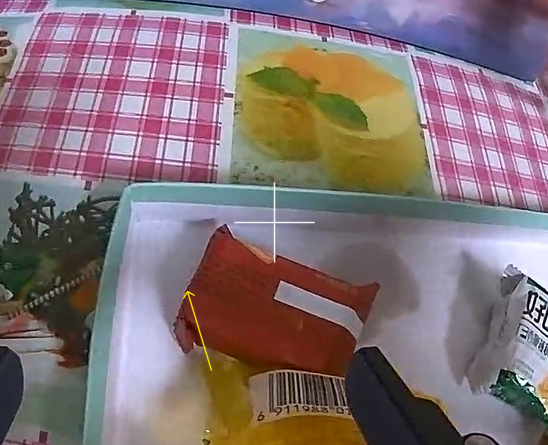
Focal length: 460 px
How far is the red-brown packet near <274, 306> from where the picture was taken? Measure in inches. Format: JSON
{"value_in": 6.9}
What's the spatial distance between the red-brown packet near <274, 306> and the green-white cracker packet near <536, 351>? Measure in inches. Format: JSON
{"value_in": 5.1}
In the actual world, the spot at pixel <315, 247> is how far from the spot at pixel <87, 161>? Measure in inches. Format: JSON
{"value_in": 4.7}
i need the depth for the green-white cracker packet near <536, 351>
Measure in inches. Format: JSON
{"value_in": 7.4}
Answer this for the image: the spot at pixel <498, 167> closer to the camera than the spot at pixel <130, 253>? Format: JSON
{"value": false}
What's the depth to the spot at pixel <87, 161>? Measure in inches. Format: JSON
{"value_in": 8.3}
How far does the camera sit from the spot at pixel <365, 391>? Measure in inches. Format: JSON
{"value_in": 4.0}
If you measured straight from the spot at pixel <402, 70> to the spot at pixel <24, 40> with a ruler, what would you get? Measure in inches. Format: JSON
{"value_in": 9.5}
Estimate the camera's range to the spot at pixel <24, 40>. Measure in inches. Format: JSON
{"value_in": 9.3}
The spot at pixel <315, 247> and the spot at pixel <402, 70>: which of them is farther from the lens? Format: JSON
{"value": "spot at pixel <402, 70>"}
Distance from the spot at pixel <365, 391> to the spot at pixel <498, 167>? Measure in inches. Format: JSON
{"value_in": 8.6}
